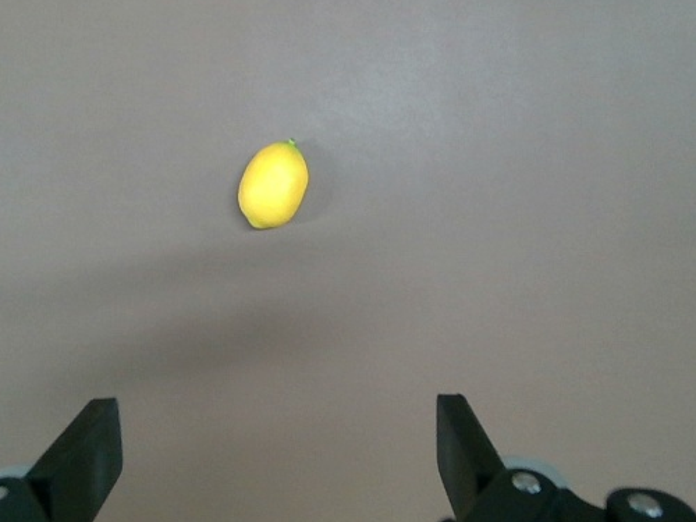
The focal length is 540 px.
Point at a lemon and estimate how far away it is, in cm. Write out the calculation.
Location: (276, 176)
Edges: (265, 147), (281, 225)
Apparent span = √((281 − 265)² + (225 − 147)²) = 80 px
Physical span ≈ 7.6 cm
Distance from the camera = focal length × physical span ÷ apparent span = 540 × 7.6 ÷ 80 = 51.3 cm
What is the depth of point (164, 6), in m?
0.54
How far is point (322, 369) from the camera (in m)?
0.58
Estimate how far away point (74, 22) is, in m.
0.54
